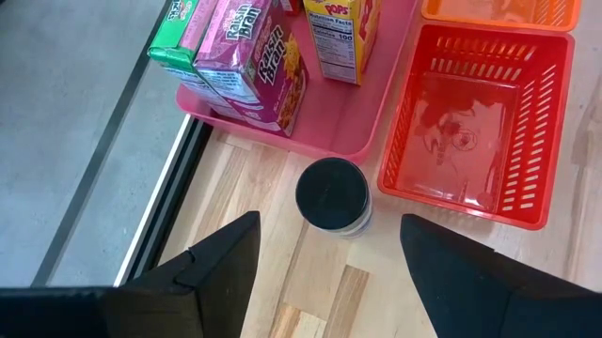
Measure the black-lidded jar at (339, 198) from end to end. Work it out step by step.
Actual size ≈ 4.6 cm
Edge pixels: (295, 198), (372, 198)
Size in the image = 372 − 295 = 77 px
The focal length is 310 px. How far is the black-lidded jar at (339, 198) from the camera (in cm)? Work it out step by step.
Depth = focal length × actual size ÷ size in the image = 310 × 4.6 ÷ 77 = 18.5 cm
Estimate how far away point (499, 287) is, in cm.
6.0
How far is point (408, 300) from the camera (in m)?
0.257
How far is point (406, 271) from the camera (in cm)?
26.3
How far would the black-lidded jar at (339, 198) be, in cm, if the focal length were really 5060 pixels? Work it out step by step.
Depth = focal length × actual size ÷ size in the image = 5060 × 4.6 ÷ 77 = 302.3 cm
